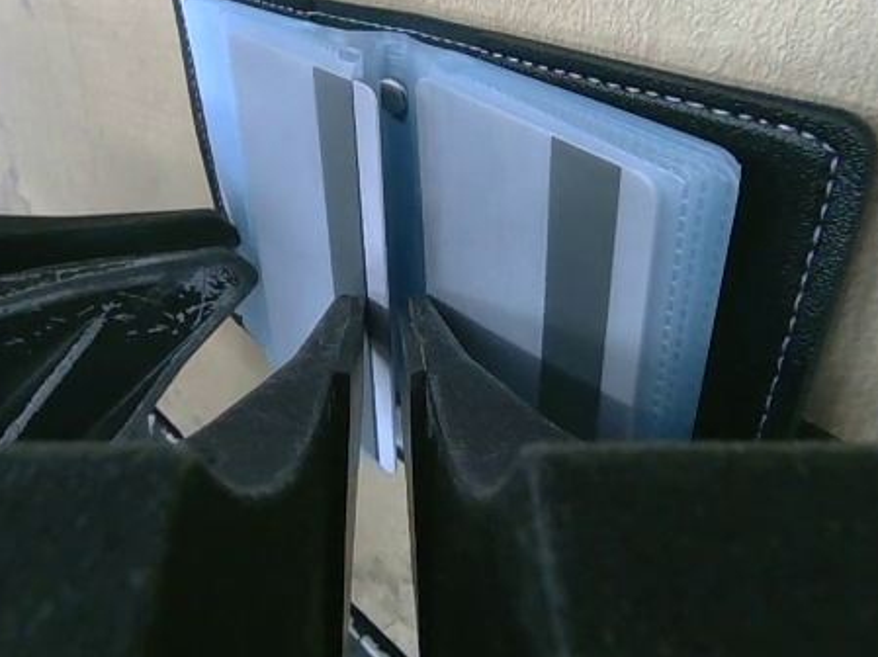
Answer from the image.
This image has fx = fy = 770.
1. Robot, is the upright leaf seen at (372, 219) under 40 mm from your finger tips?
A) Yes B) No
A
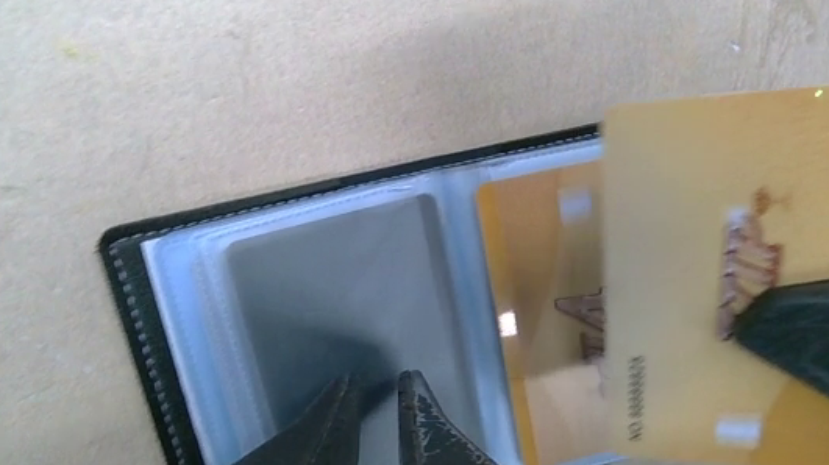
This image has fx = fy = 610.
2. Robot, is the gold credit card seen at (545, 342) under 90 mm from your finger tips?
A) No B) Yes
B
